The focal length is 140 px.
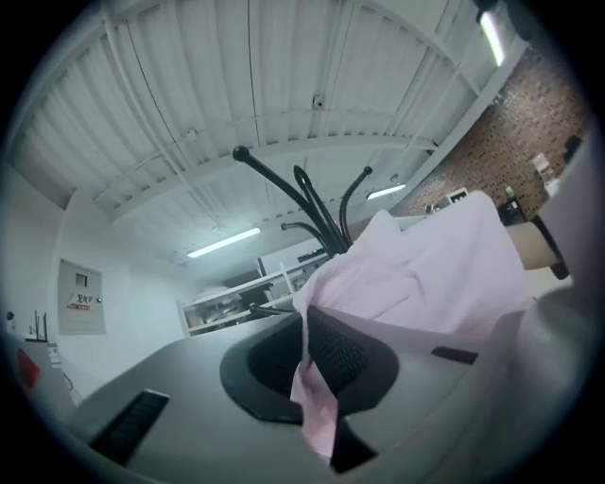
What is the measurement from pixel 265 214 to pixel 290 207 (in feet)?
1.60

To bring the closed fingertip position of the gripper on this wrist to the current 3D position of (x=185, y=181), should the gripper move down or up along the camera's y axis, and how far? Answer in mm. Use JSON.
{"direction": "up", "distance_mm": 557}

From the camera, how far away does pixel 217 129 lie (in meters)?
0.94

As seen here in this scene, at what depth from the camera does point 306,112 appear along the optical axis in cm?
110.2

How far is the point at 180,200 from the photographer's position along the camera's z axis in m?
1.37

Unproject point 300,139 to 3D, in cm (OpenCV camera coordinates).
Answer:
(-3.1, -109.9, 138.0)

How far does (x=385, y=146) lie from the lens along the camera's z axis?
1.65 meters

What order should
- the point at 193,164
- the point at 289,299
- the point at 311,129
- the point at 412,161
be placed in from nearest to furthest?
the point at 193,164 → the point at 311,129 → the point at 289,299 → the point at 412,161

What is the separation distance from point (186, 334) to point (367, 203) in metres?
4.72

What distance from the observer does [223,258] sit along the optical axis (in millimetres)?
2859

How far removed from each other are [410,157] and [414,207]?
4.494 feet

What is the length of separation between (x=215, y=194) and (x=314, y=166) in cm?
137.6

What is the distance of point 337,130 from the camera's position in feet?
4.66

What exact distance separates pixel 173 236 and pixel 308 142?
241.7 centimetres

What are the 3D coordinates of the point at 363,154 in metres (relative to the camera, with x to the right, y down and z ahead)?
(0.958, -1.341, 1.962)

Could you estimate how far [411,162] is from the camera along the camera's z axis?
2.48 metres

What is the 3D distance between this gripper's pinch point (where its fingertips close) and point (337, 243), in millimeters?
140

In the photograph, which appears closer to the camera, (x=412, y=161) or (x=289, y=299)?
(x=289, y=299)

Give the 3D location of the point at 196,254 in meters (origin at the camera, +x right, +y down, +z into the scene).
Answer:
(-1.558, 0.231, 1.785)

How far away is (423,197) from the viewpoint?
284.4 cm

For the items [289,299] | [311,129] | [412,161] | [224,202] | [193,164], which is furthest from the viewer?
[412,161]

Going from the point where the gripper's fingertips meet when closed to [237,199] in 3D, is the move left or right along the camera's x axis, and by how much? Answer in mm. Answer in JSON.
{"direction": "left", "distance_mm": 923}

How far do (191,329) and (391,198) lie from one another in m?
5.43

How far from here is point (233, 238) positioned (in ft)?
6.17

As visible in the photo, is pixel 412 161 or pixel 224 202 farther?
pixel 412 161

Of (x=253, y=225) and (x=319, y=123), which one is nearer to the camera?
(x=319, y=123)

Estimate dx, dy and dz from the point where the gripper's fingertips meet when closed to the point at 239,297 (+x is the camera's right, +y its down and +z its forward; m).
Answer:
(-1.697, 1.507, 3.343)
